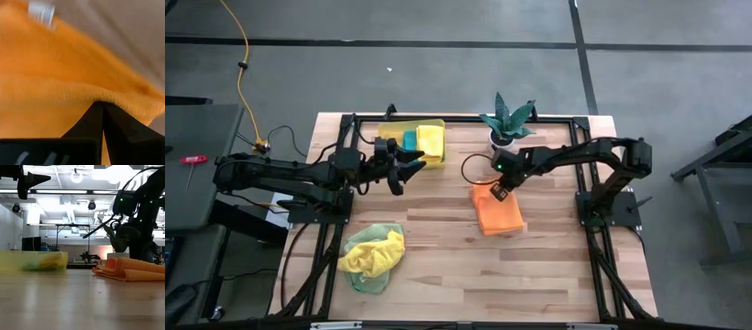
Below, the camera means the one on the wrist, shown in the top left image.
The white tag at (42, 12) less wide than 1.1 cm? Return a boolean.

False

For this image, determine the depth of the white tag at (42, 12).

0.125 m.

